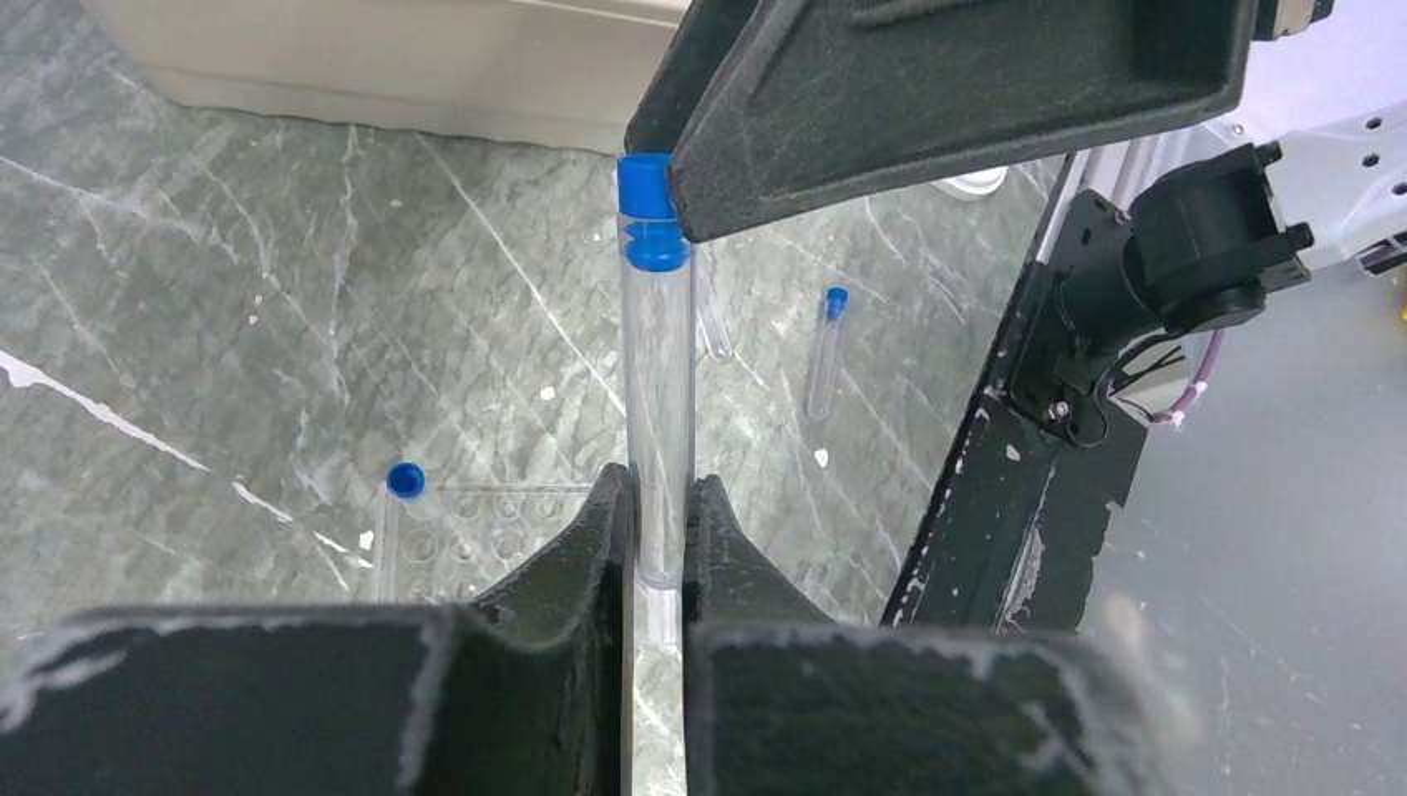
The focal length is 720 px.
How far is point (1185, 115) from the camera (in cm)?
10.0
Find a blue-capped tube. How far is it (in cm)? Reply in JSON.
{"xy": [657, 269], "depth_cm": 11.4}
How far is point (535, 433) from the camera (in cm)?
37.1
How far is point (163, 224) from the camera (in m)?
0.344
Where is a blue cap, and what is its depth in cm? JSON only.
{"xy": [642, 169], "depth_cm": 10.5}
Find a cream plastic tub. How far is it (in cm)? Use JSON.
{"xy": [505, 70], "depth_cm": 33.2}
